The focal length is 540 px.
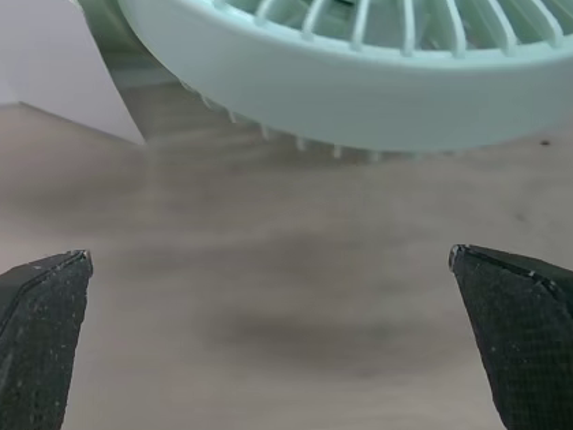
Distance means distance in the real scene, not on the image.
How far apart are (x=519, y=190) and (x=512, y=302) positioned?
90 mm

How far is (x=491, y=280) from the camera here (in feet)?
0.293

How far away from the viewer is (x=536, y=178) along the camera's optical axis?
166 millimetres

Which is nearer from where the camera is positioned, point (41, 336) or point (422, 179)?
point (41, 336)

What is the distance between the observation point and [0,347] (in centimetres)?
6.1

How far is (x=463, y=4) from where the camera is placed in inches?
4.07

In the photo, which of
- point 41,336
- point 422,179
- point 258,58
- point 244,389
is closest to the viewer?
point 41,336

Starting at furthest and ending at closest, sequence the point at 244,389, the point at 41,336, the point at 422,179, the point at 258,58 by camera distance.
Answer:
the point at 422,179 → the point at 244,389 → the point at 258,58 → the point at 41,336

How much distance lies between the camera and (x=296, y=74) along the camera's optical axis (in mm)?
98

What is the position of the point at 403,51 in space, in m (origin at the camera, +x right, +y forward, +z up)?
(0.020, 0.094, 0.028)

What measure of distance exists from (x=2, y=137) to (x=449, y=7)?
0.152m

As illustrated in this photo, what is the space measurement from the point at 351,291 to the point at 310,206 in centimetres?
3.0

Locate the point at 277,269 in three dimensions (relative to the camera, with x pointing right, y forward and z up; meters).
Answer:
(-0.003, 0.152, -0.015)

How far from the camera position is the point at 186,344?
0.452 feet

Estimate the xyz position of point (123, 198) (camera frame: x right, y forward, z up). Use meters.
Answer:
(-0.052, 0.166, 0.005)

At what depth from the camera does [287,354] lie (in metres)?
0.138

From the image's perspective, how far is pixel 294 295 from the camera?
0.147 metres

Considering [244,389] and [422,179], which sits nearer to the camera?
[244,389]

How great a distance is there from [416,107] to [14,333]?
7.5cm

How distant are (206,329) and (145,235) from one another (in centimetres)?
3.7

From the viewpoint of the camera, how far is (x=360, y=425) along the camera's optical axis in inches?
4.81

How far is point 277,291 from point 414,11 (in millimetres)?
79

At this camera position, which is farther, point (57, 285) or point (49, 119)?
point (49, 119)
